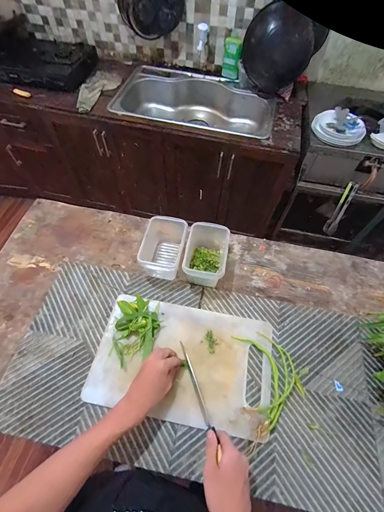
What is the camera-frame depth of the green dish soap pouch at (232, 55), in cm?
141.8
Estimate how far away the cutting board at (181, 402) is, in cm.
58.9
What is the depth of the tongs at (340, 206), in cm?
129.3
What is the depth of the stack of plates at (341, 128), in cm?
117.5
